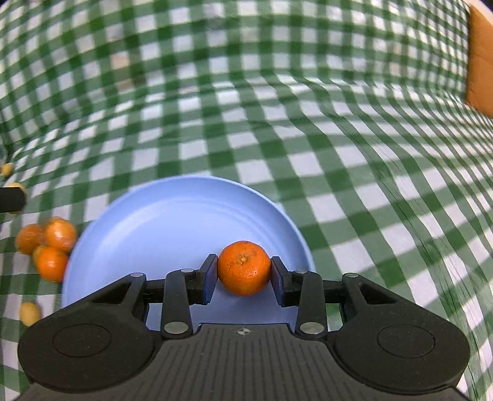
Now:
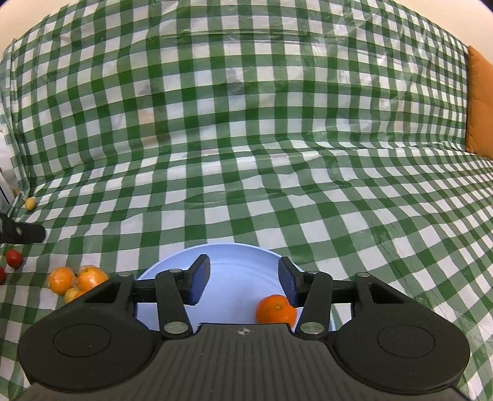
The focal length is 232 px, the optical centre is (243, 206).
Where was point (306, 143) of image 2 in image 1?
[294, 78]
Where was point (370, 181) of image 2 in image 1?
[366, 117]
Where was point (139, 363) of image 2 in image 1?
on the gripper
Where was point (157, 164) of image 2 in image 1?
[132, 107]
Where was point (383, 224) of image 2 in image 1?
[382, 159]
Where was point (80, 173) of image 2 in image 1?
[55, 130]
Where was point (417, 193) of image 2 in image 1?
[418, 135]
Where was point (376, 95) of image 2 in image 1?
[371, 34]
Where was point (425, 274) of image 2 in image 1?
[432, 219]
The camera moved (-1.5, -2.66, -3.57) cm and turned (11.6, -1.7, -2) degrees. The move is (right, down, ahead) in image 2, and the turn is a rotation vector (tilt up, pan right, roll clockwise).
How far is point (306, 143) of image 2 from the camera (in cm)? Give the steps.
Same point in image 1: (294, 78)
Lens distortion: too large to triangulate
Depth ≈ 46.5 cm
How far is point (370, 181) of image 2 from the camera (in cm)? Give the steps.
Same point in image 1: (366, 117)
Lens distortion: too large to triangulate
Depth ≈ 37.3 cm
